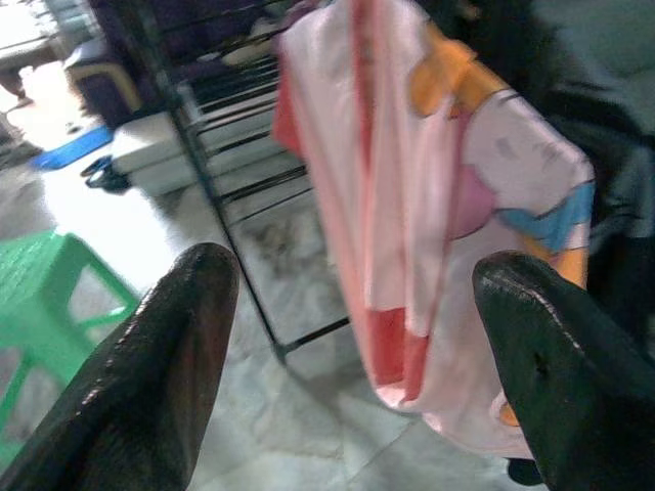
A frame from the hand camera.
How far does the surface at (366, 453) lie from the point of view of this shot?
0.760 m
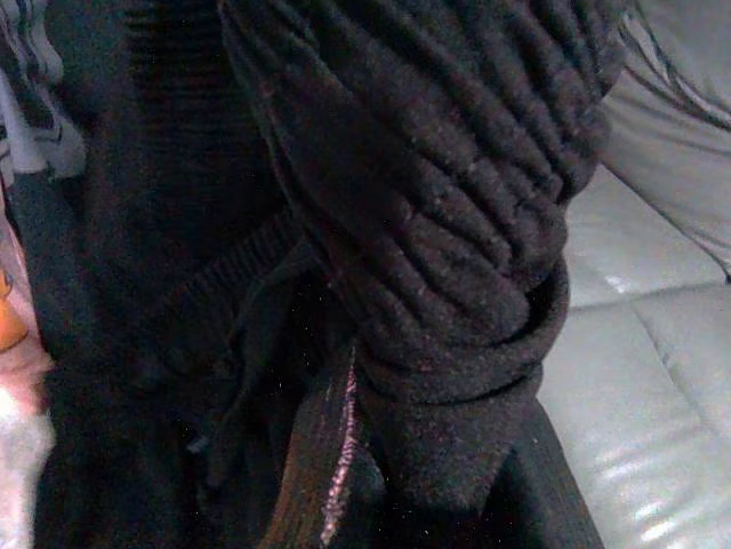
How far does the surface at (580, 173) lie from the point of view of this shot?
0.069 m
